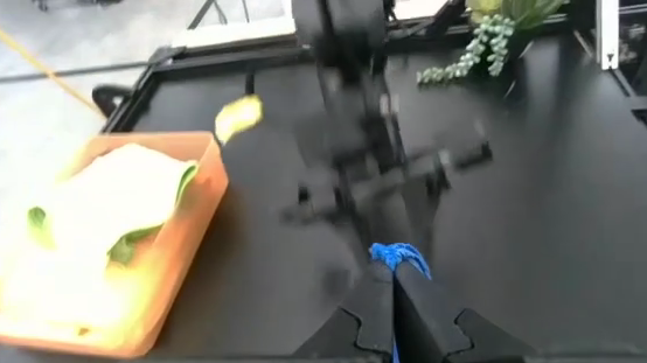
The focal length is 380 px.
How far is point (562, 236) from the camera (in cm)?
36.7
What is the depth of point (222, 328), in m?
0.363
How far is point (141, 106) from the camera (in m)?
0.638
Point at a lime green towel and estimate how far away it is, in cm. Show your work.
Location: (101, 210)
Edges: (65, 251), (155, 151)
Size in pixels = sqrt((155 - 65)^2 + (251 - 151)^2) = 135 px
Physical size ≈ 14.2 cm
Distance = focal length * physical size / size in pixels = 380 * 14.2 / 135 = 40.0 cm
